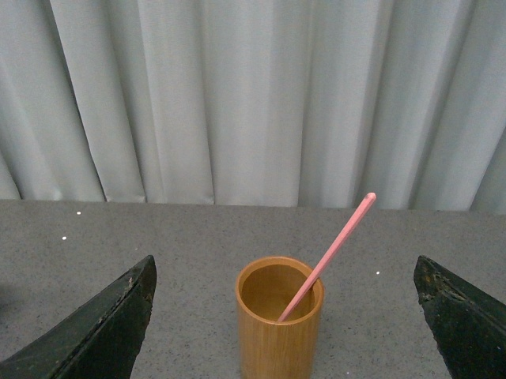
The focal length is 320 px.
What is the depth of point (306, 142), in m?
0.61
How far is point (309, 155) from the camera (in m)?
0.62
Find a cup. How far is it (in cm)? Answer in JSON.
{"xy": [277, 349], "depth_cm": 27.4}
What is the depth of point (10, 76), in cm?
52.2
